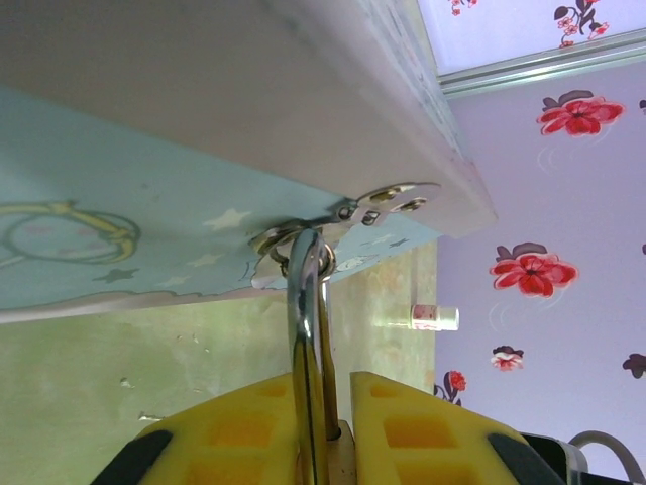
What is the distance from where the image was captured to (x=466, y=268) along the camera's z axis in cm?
66.1

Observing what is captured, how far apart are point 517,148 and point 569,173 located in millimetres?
94

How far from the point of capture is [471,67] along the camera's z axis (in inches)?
28.51

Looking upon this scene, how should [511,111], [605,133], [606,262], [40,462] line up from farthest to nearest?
[511,111] > [605,133] > [606,262] > [40,462]

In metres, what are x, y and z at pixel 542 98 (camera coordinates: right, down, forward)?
(0.383, -0.250, 0.685)

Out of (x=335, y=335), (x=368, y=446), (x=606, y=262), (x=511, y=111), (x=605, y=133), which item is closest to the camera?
(x=368, y=446)

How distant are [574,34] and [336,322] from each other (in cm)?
66.2

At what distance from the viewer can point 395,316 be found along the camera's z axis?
0.411 meters

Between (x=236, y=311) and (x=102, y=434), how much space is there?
0.245ft

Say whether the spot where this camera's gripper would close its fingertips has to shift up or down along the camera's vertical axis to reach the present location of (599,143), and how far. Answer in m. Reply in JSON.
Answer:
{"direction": "up", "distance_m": 0.186}

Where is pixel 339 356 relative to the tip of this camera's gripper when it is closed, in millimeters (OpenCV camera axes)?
(11, 53, 192)

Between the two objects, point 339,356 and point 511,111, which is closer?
point 339,356

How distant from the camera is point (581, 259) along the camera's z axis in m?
0.593

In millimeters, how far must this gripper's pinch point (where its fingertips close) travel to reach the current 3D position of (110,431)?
85

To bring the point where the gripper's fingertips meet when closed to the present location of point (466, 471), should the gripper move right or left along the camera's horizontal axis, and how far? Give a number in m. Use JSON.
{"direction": "right", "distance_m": 0.020}

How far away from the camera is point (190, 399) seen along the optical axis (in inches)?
6.31

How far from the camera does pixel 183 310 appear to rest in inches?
6.25

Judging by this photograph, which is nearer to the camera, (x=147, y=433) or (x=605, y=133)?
(x=147, y=433)

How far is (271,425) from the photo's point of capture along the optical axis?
66 mm

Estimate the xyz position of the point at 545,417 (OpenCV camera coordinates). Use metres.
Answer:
(0.315, 0.249, 0.556)

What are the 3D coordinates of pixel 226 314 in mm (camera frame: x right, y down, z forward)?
(-44, 33, 182)

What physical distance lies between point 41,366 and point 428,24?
0.704m

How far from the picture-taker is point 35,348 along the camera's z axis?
0.110 m

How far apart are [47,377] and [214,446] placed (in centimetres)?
8.1

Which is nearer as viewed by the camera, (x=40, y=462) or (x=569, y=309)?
(x=40, y=462)

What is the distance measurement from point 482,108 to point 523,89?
2.87 inches

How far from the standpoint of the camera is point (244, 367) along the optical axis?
192 mm
